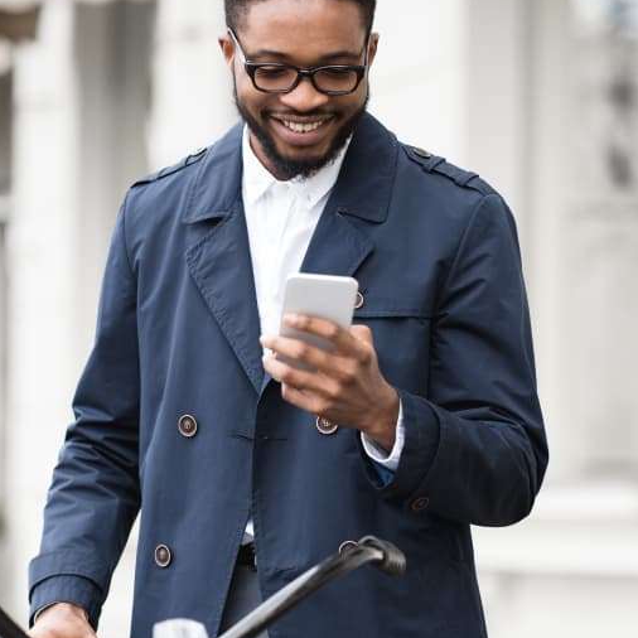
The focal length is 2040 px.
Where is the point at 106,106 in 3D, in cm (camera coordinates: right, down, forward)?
(-129, -129, 1233)

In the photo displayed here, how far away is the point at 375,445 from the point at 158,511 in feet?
1.13

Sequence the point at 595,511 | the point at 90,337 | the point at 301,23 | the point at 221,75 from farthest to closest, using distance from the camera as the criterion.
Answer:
1. the point at 90,337
2. the point at 221,75
3. the point at 595,511
4. the point at 301,23

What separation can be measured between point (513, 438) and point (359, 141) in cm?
41

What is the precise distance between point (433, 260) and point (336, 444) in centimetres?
23

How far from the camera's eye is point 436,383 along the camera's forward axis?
2299 millimetres

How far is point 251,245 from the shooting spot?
95.5 inches

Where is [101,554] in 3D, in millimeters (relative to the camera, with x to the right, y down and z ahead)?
(-257, 278, 2409)

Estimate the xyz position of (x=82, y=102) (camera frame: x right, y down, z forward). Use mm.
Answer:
(-1429, -1307, 12315)

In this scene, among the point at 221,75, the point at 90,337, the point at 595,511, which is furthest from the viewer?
the point at 90,337

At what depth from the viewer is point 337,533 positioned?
2256 mm

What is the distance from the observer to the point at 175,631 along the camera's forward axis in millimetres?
1880

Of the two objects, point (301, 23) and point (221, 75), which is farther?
point (221, 75)

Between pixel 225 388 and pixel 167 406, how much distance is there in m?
0.08

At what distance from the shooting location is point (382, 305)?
2.28 meters

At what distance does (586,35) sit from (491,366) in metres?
5.65

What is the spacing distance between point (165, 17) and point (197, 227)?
8959 mm

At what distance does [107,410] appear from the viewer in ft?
8.25

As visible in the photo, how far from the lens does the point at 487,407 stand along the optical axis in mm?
2262

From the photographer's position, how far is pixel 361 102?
2216 millimetres

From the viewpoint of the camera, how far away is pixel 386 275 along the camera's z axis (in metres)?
2.30

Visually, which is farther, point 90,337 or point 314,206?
point 90,337
